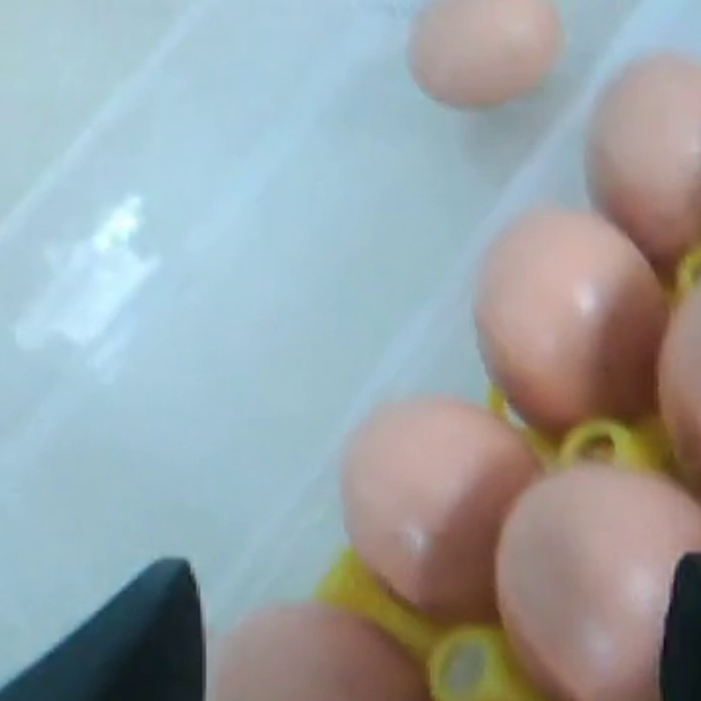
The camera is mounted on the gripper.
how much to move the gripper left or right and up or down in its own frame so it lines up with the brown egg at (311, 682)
It's 0.022 m left and 0.043 m down.
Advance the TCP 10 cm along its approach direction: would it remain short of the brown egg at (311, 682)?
No.
